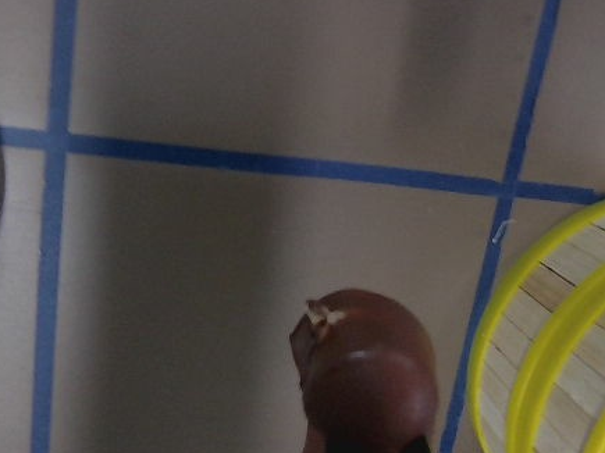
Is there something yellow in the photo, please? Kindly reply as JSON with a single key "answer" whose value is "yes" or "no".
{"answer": "yes"}
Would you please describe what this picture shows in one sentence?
A rounded, shiny, dark reddish-brown object with a papery tip is seen above a greyish surface marked with crossing blue lines, with curved yellow bands over pale wood-like strips at the right edge.
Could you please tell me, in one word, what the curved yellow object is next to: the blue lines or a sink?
Lines
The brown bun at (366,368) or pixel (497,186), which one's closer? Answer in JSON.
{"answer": "brown bun at (366,368)"}
